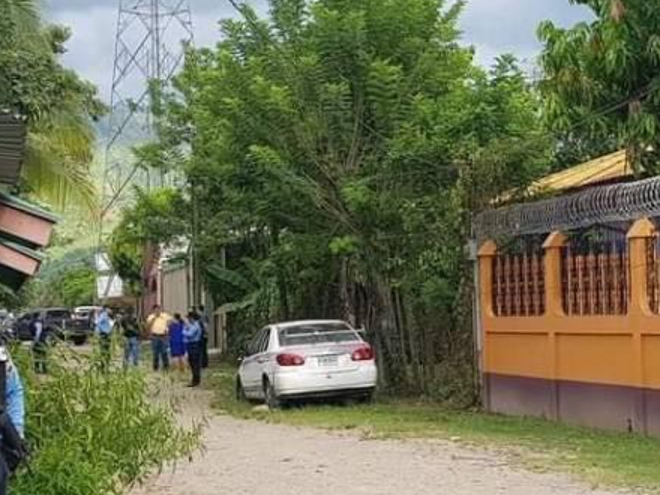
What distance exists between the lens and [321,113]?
20332 mm

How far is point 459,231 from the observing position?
19.7m

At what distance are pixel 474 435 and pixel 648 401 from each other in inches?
86.0

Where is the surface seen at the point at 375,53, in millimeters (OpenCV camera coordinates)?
(684, -2893, 20544)

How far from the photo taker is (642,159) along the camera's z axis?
16.9m

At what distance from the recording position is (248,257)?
1171 inches

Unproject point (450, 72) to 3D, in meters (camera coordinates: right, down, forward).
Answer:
(1.81, -2.62, 20.64)

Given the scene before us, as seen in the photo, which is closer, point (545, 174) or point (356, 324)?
point (545, 174)

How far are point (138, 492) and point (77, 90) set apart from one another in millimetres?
11483

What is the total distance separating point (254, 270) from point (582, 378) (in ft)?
42.8

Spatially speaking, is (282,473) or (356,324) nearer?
(282,473)

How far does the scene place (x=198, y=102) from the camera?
78.2 feet

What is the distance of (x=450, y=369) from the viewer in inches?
798

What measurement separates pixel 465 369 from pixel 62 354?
1308cm

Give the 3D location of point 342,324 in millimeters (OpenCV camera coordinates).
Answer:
(195, 1158, 20722)

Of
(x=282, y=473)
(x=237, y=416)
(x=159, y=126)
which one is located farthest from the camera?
(x=159, y=126)

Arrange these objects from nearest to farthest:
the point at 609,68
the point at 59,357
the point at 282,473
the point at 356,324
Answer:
the point at 59,357 → the point at 282,473 → the point at 609,68 → the point at 356,324

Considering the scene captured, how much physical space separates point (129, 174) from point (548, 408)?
25031 millimetres

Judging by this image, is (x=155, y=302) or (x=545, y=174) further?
(x=155, y=302)

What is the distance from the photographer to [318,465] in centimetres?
1354

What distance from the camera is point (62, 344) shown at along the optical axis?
24.0 feet

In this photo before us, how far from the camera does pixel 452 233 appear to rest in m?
19.9

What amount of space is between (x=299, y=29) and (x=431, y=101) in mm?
2447
